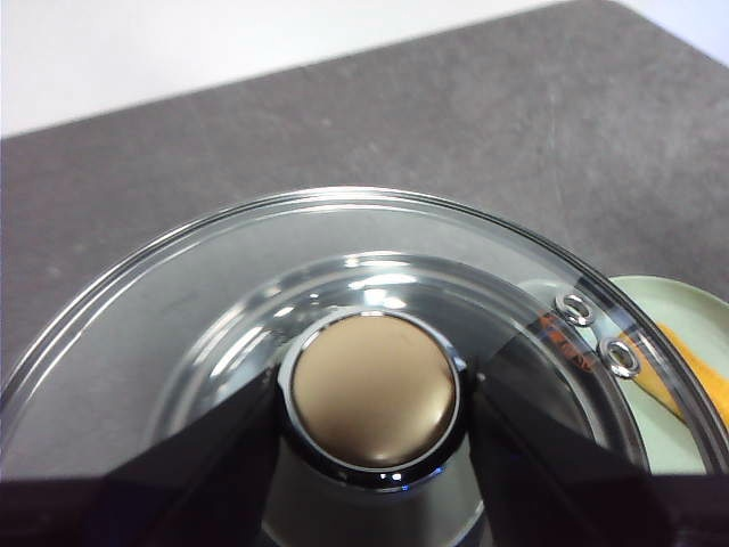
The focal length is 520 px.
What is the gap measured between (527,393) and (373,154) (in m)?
0.475

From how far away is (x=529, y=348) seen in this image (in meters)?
0.170

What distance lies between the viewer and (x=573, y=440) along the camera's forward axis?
9.0cm

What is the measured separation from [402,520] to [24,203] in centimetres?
56.3

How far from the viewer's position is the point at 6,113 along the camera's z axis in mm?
561

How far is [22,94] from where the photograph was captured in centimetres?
55.5

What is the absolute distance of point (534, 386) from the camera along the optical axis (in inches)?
6.43

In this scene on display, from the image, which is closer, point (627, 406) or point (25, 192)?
point (627, 406)

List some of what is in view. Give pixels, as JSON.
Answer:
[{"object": "glass lid", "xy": [182, 295]}]

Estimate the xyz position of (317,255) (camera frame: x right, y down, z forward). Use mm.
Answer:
(-20, -7, 186)

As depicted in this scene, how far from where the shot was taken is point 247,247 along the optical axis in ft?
0.609

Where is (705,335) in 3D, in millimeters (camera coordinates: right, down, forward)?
(291, 54, 455)

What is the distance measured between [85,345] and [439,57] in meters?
0.691

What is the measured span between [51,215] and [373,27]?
47.4cm

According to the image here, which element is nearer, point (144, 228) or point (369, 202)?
point (369, 202)

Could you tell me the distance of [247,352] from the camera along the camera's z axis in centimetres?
16.7

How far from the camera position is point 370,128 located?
632 mm

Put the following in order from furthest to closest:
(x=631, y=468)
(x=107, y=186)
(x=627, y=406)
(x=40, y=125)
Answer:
(x=40, y=125), (x=107, y=186), (x=627, y=406), (x=631, y=468)
